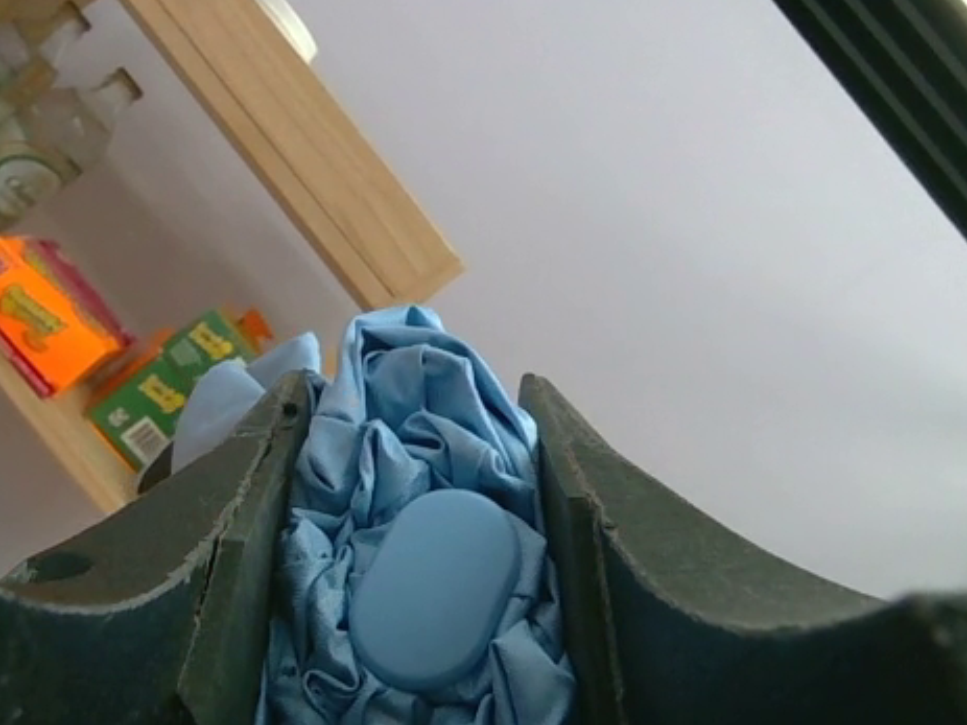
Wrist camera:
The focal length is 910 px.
[request] If you start at the fabric seen at x=418, y=425 and move toward the blue oval cap seen at x=437, y=586 in the picture, do you go down or up?
[reply] down
[request] Hey, quick question: would the blue oval cap seen at x=437, y=586 be too wide for the gripper if the fingers open to 1 in? Reply YES or NO.
[reply] NO
